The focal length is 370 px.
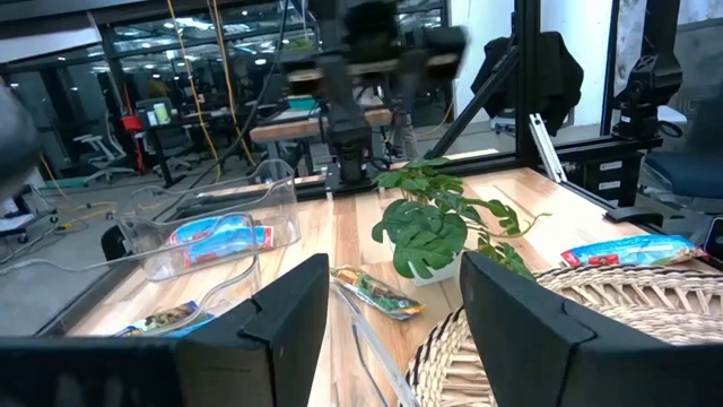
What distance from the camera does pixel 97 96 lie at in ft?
12.935

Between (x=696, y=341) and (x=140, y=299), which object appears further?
(x=140, y=299)

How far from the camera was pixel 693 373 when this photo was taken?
0.039m

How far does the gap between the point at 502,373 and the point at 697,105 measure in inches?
96.77

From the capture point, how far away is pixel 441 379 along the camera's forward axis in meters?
0.287

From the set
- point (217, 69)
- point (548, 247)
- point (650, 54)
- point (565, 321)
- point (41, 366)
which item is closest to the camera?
point (41, 366)

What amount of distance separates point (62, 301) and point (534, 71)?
2.812ft

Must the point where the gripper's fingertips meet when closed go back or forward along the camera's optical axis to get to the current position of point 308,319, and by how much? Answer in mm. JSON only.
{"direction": "back", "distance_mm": 28}

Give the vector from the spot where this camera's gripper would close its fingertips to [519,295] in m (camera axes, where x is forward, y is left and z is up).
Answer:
(-0.034, -0.022, 0.001)

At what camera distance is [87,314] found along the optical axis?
1.522 ft

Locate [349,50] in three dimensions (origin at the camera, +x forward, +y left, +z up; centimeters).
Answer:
(36.7, 1.5, 15.7)

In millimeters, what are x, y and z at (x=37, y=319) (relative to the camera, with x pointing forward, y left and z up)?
(453, 409, -141)

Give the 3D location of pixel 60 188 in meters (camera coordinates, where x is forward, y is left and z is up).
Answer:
(3.833, 3.223, 0.194)

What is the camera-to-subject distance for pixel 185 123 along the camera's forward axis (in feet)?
12.735

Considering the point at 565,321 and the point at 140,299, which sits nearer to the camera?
the point at 565,321

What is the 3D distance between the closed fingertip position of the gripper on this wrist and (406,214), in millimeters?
276

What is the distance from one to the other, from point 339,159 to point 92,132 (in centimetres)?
453.1

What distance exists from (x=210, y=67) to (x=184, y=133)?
2.529 feet

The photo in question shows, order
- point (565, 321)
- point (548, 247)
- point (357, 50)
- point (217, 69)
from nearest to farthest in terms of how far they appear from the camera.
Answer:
point (565, 321) < point (357, 50) < point (548, 247) < point (217, 69)

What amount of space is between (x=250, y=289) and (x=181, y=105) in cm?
407.1

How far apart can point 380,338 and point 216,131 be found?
3.990m

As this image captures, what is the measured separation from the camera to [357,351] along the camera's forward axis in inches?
13.44

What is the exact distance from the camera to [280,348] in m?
0.064

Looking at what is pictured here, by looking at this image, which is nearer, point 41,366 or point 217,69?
point 41,366

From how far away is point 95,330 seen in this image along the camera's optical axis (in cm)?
42.8

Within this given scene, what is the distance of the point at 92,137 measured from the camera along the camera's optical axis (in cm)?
407.4

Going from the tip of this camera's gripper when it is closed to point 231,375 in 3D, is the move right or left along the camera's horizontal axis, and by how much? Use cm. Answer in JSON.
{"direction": "left", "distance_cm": 2.7}
